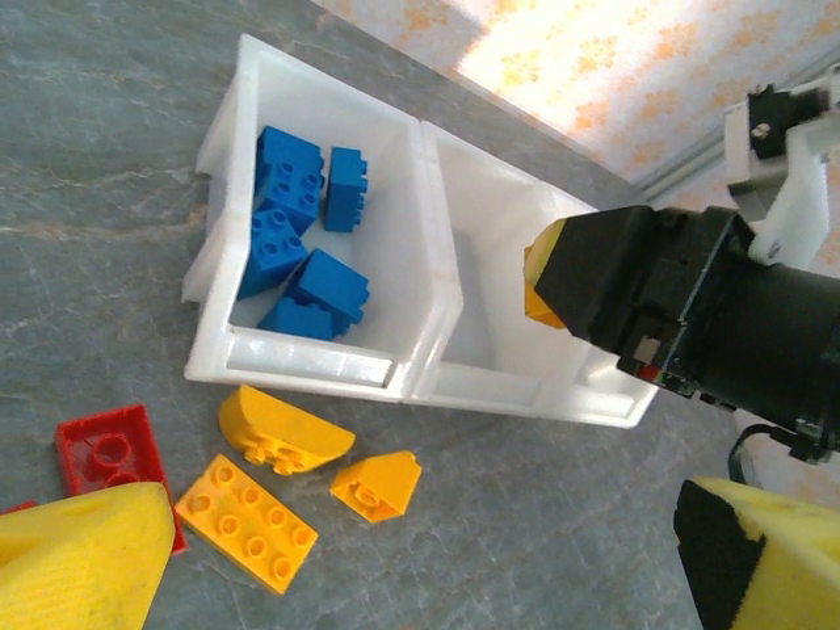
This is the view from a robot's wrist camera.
1. Working left-to-right across the frame, which of the red lego located at 106,449 and the yellow brick located at 234,515 gets handled last, the yellow brick located at 234,515 or the red lego located at 106,449? Answer in JSON.
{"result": "the yellow brick"}
2. Would a camera move just long enough to touch the red lego located at 106,449 be too short to touch the blue lego located at 348,169? Answer in JSON.
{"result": "yes"}
3. Which way should the wrist shift in the image, left or right, to go from hovering above the yellow brick located at 234,515 to hovering above the red lego located at 106,449? Answer in JSON.
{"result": "left"}
4. Cutting a taut straight cable from the camera to each object, which object, the blue lego located at 348,169 or the red lego located at 106,449, gets the longer cable? Answer in JSON.
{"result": "the blue lego"}
